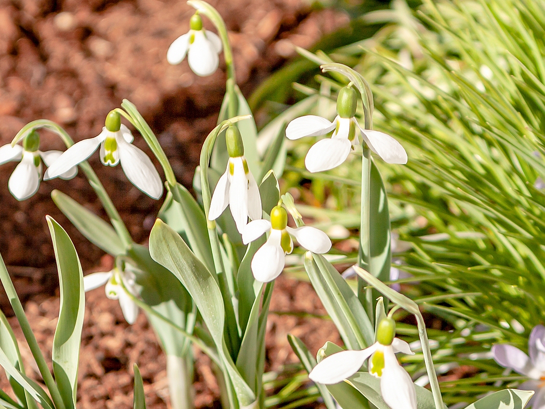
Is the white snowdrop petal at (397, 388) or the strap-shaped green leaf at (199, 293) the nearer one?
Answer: The closer one is the white snowdrop petal.
